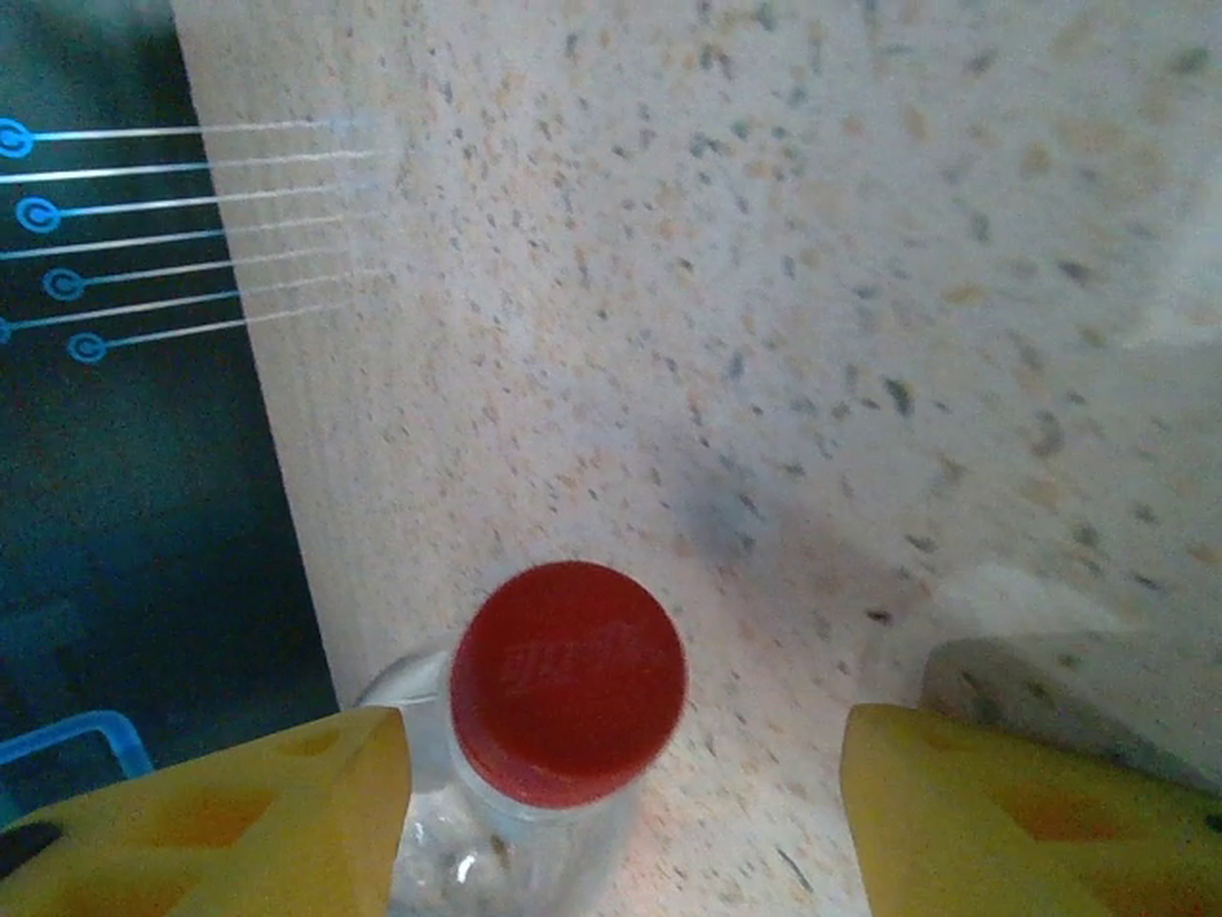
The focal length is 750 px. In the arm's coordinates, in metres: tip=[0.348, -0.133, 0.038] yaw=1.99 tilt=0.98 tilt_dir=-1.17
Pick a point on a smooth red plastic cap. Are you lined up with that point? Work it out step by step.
Smooth red plastic cap: pixel (568, 677)
Going straight down, the gripper lands at: (625, 744)
Gap right in the image ≈ -0.008 m
Gap up in the image ≈ 0.008 m
Image right, in the arm's axes = (cos(yaw), sin(yaw)) = (cos(1.99), sin(1.99)) = (-0.407, 0.913)
Image up, in the arm's axes = (-sin(yaw), cos(yaw)) = (-0.913, -0.407)
Move = gap right × image right + gap up × image up = -0.008 × (-0.407, 0.913) + 0.008 × (-0.913, -0.407) = (-0.004, -0.011) m
Goal = tip + move = (0.348, -0.133) + (-0.004, -0.011) = (0.344, -0.144) m
Length of the move = √((-0.004)² + (-0.011)²) = 0.012 m
Lined up (within 0.02 m)? 0.012 < 0.02, so yes
